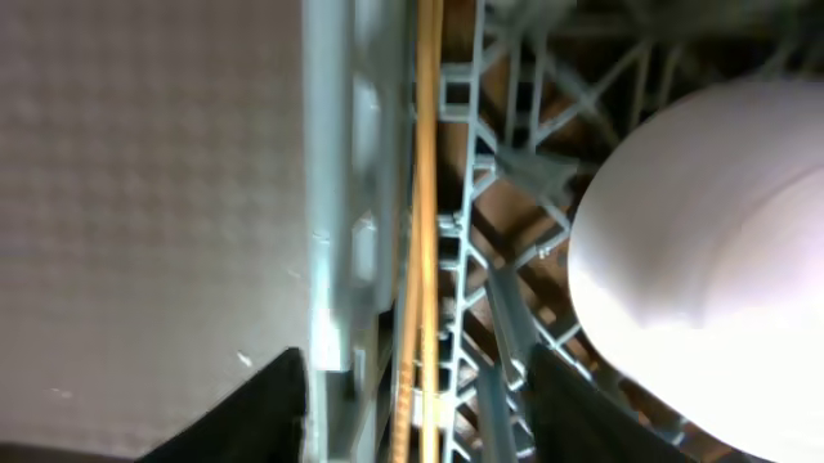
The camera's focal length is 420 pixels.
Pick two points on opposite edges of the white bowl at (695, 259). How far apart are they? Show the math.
Real span ≈ 10.1 cm
Edges: (695, 94), (695, 423)
Span in pixels = 423 - 94 = 329 px
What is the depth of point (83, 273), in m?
0.229
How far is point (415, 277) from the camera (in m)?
0.179
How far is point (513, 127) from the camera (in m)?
0.176
